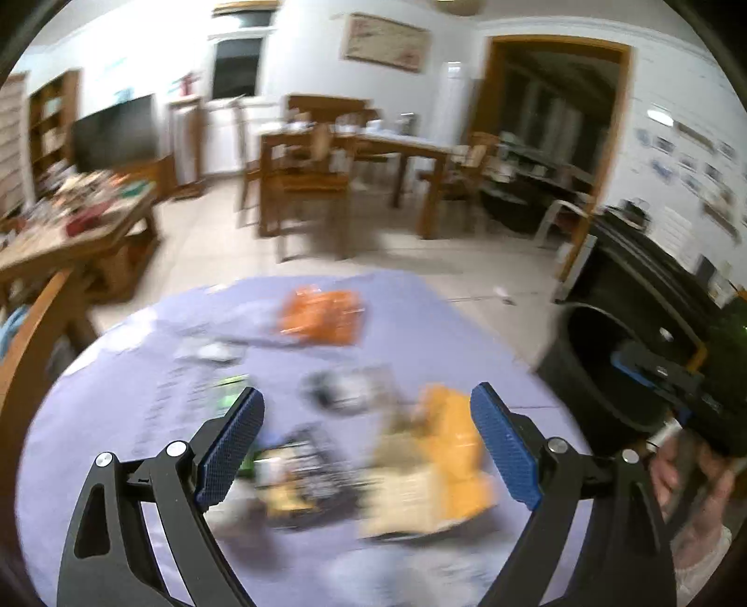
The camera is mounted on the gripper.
If the dark wrapper and the orange packet near (322, 315) were slid sideways until both sat on one line of sight from the camera, which would block the view of the other, the dark wrapper or the orange packet near (322, 315)?
A) the dark wrapper
B) the orange packet
Answer: A)
Which of the orange packet near (322, 315) or the dark wrapper could the wrist camera touch with a longer straight move?
A) the orange packet
B) the dark wrapper
Answer: A)
Rotate this image 180 degrees: would the orange packet near (322, 315) then appear higher than the dark wrapper?
A) yes
B) no
Answer: B)
